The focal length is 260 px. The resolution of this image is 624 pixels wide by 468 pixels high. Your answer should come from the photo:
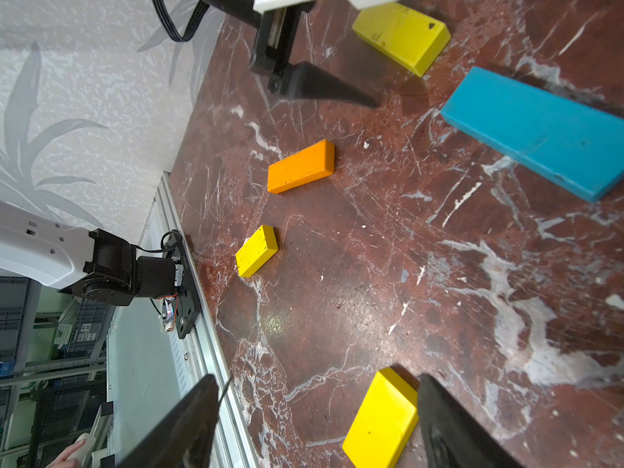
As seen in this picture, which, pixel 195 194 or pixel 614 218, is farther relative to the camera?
pixel 195 194

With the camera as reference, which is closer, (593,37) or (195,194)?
(593,37)

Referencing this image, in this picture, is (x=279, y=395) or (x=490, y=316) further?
(x=279, y=395)

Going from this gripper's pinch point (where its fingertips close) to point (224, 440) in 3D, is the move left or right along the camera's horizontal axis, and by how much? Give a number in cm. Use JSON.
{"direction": "left", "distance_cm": 10.2}

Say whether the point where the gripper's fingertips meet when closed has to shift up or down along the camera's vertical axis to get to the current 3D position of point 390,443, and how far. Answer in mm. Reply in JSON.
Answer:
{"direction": "down", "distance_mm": 68}

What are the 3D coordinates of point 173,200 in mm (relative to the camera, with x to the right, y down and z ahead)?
(-302, -68, 578)

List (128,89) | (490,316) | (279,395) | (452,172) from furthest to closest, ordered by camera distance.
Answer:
(128,89) → (279,395) → (452,172) → (490,316)

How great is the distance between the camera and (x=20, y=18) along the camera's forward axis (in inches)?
17.09

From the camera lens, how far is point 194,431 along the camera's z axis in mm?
77

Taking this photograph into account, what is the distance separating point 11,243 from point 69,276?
0.209 feet

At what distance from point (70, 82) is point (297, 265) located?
22.84 inches

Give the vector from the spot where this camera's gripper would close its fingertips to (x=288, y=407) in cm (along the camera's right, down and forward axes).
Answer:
(-2.3, 9.8, 14.8)

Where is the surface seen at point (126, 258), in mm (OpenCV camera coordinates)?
(-275, 34, 393)

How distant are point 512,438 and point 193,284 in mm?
417

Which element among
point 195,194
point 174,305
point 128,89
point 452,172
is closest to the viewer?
point 452,172

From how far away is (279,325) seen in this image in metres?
0.270

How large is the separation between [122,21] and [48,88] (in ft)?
0.586

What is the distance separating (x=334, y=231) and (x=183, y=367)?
1.106 ft

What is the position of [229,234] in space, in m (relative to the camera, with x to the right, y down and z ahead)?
(-0.117, 0.001, 0.373)

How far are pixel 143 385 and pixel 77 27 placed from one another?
628mm

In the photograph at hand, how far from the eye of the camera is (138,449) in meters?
0.064

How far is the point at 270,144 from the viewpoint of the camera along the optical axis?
33.1 cm

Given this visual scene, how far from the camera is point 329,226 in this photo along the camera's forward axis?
9.48 inches

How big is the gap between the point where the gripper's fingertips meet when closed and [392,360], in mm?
105

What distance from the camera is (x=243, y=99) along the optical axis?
0.404 m

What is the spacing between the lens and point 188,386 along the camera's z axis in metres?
0.385

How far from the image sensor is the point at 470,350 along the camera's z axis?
14.9 cm
